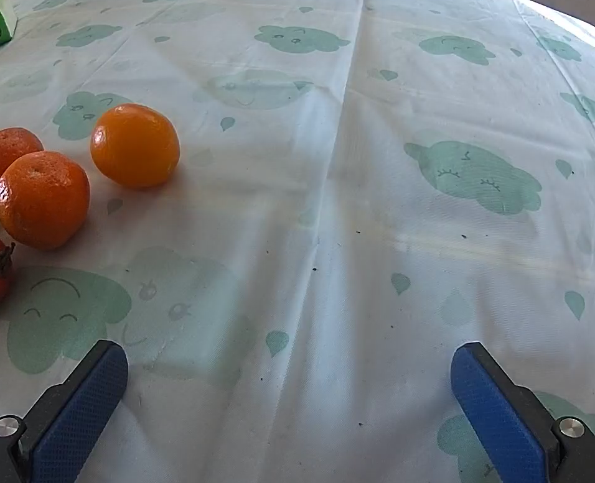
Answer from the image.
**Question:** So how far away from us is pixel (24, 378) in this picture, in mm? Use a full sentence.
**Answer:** In camera coordinates, pixel (24, 378) has a depth of 104 mm.

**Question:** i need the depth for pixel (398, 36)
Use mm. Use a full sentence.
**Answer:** From the viewpoint of this photo, pixel (398, 36) is 250 mm away.

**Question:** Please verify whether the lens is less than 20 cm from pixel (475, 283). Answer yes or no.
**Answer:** yes

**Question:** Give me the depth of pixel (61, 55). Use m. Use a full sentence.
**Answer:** Seen from the camera, pixel (61, 55) lies at a depth of 0.240 m.

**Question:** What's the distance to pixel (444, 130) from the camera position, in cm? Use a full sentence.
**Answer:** In camera coordinates, pixel (444, 130) has a depth of 18.3 cm.

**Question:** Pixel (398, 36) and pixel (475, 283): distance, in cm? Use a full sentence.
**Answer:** Measured point to point, pixel (398, 36) and pixel (475, 283) are 20.6 cm apart.

